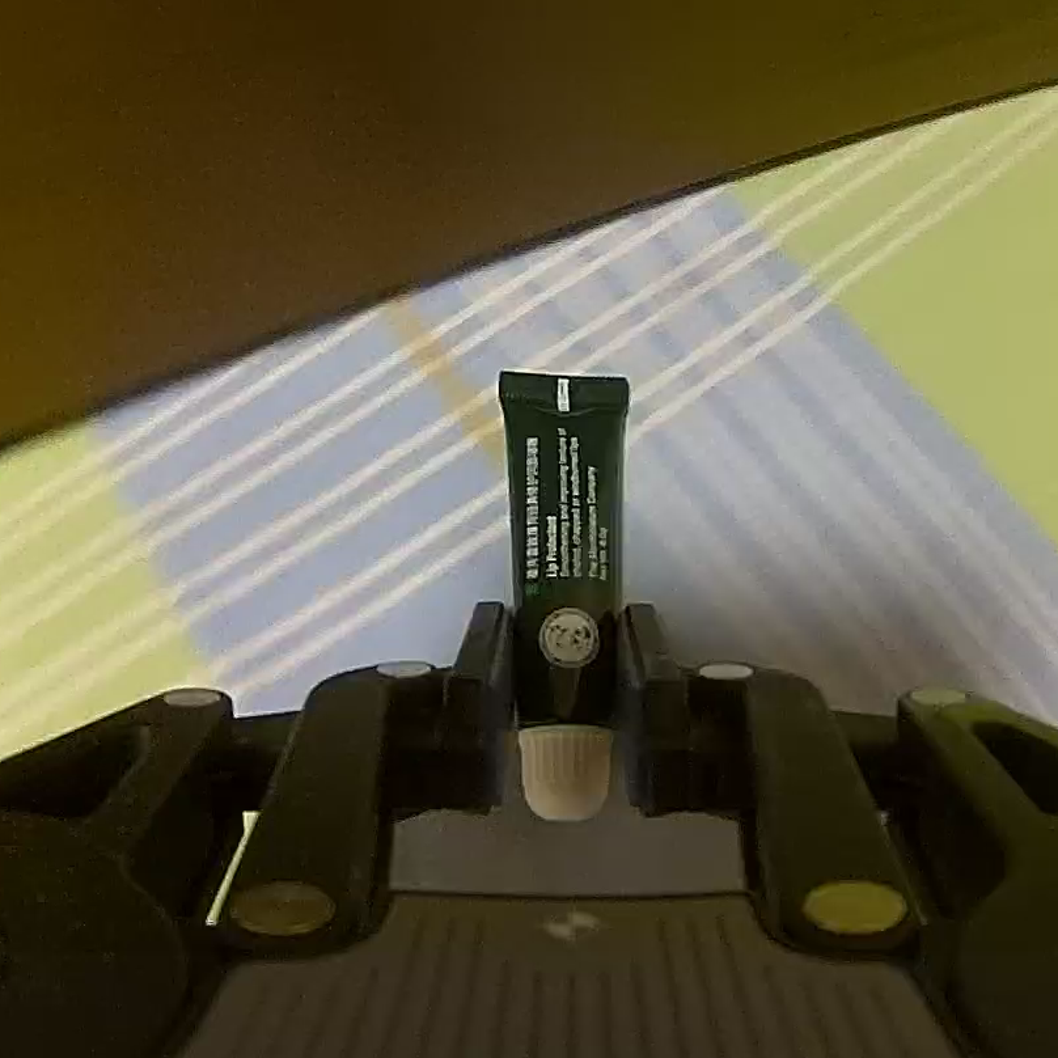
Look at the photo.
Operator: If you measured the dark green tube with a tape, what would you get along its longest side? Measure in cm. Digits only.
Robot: 7.1
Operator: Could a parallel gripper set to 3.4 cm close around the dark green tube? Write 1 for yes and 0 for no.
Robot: 1
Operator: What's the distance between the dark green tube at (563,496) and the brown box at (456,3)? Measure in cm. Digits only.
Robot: 7.6
